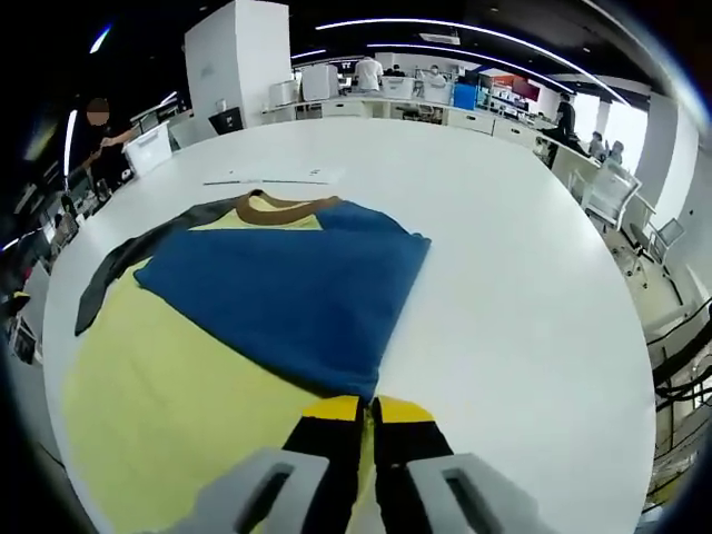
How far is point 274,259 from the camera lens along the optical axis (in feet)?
0.607

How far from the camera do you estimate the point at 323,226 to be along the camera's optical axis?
0.219 metres

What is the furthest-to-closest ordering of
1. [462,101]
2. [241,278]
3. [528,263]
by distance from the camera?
1. [462,101]
2. [528,263]
3. [241,278]

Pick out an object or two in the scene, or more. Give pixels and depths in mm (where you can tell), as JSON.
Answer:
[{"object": "garment", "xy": [167, 378]}, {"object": "white tabletop", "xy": [523, 289], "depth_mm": 172}, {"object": "faint strip", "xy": [261, 177], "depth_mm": 339}]

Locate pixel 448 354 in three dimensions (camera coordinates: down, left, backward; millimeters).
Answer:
(44, -54, -139)

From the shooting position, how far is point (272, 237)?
0.208 metres

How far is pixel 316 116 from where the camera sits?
116.50 inches

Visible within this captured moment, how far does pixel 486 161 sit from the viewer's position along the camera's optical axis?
39.7 cm

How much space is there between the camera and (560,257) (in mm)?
202

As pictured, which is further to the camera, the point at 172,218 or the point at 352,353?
the point at 172,218

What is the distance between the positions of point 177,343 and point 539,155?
4920mm

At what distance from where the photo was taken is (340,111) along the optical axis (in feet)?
5.594

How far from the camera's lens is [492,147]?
49.4 cm

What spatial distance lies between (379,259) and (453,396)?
0.369ft

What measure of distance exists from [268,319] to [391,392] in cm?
9.2

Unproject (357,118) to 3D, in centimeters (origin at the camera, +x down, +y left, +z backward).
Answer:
(-60.0, 2.7, -68.4)

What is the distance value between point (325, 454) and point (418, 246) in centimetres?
17.2

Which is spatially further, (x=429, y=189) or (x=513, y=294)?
(x=429, y=189)
